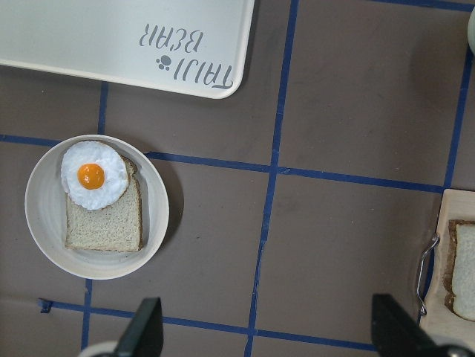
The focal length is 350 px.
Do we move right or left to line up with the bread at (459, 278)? Right
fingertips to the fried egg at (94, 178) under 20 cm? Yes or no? No
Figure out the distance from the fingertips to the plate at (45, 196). 17.1 in
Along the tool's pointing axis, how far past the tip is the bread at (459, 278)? 11.3 in
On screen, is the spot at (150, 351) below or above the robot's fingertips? Below
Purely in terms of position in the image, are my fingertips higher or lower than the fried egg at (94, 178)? Lower
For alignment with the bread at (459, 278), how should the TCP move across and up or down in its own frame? Right by 11.0 in, down by 4.2 in
